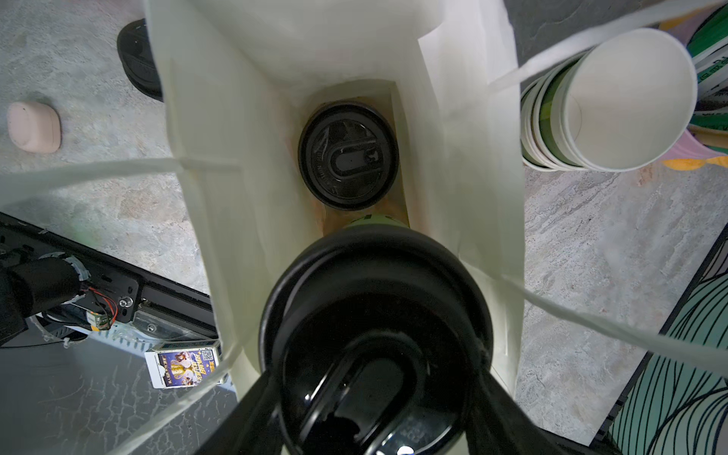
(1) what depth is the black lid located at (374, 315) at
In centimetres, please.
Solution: 7.6
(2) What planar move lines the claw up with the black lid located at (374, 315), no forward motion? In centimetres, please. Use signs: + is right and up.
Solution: [0.1, 3.1]
